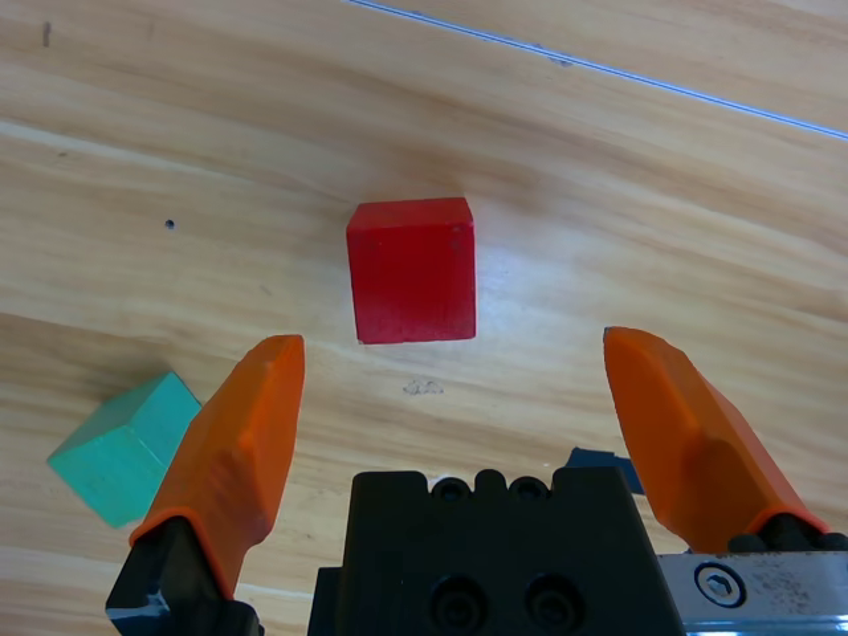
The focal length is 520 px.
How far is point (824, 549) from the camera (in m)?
0.078
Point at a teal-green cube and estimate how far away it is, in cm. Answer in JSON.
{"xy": [113, 460], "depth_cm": 19.6}
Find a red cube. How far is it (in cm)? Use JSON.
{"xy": [411, 248], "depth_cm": 16.2}
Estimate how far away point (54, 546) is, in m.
0.271
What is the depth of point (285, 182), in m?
0.193
